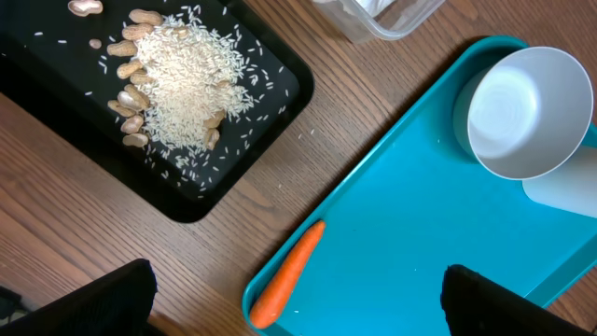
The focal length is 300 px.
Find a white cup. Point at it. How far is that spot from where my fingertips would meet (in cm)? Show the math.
Where the fingertips would meet: pixel (296, 275), depth: about 9.5 cm
White cup: pixel (523, 106), depth: about 31.4 cm
Ahead = object depth - fingertip depth = 31.4 - 9.5 = 21.9 cm
Right of the fingertips: about 23.6 cm
Down from the fingertips: about -9.8 cm
Total distance = sqrt(ahead^2 + right^2 + down^2) = sqrt(21.9^2 + 23.6^2 + (-9.8)^2) = 33.7 cm
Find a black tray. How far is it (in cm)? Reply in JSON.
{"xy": [52, 69], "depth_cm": 27.6}
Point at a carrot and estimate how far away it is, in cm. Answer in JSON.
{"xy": [268, 307], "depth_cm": 32.0}
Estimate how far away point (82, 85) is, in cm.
28.1
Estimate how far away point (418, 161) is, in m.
0.325
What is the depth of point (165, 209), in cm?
29.5
